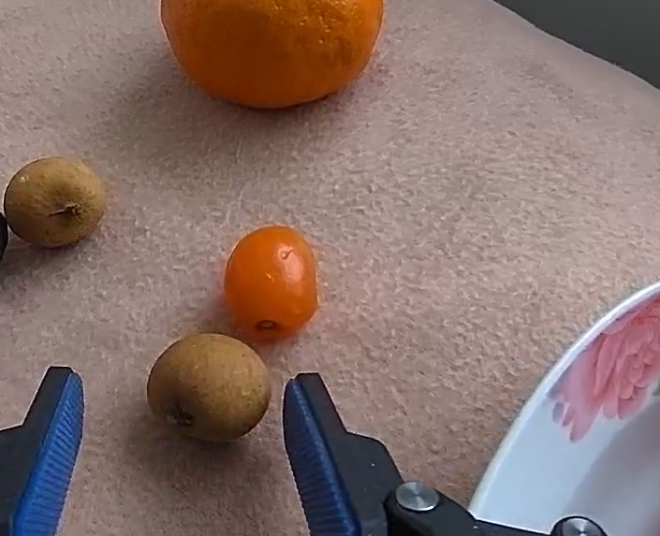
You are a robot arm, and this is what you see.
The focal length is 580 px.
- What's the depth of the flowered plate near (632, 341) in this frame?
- Around 0.120 meters.
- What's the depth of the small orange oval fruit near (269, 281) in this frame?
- Around 0.134 meters.
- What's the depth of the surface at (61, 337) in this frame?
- Around 0.142 meters.
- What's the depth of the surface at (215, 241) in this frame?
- Around 0.159 meters.
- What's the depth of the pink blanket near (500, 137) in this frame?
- Around 0.185 meters.
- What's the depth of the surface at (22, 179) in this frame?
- Around 0.140 meters.
